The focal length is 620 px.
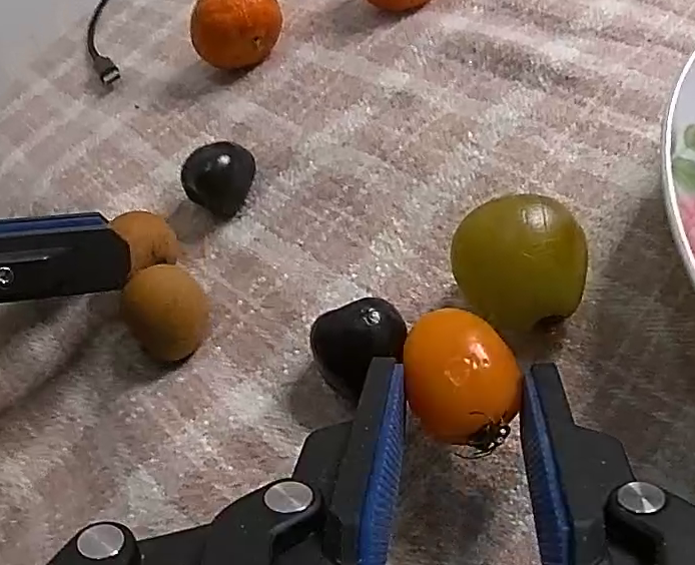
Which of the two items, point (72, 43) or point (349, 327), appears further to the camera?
point (72, 43)

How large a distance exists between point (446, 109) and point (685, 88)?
0.085m

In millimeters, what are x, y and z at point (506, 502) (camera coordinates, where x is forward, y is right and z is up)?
(130, 34, -50)

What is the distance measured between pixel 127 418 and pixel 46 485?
3.7 centimetres

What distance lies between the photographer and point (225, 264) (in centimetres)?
19.4

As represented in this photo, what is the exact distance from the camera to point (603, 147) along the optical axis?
172mm

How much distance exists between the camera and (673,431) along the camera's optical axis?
0.125m

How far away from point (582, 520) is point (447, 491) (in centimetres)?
6.4

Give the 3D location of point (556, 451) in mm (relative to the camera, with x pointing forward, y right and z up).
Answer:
(89, 31, -27)

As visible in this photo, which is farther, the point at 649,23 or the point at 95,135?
the point at 95,135

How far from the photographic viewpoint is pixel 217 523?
79 millimetres

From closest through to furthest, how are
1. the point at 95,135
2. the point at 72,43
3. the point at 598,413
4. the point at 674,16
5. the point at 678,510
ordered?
the point at 678,510 → the point at 598,413 → the point at 674,16 → the point at 95,135 → the point at 72,43

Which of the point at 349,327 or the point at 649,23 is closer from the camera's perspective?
the point at 349,327

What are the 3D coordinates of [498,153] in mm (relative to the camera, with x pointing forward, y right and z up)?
(183, 46, 40)

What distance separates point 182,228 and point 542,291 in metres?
0.128

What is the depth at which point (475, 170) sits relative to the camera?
0.182 metres

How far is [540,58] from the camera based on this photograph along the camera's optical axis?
19.6 cm

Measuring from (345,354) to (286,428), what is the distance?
0.029 m

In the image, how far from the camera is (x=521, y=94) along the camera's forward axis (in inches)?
7.63

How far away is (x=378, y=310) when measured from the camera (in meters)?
0.148

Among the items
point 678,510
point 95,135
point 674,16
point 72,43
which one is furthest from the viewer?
point 72,43

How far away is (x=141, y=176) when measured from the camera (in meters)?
0.228

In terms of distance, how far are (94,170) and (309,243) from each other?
0.365ft
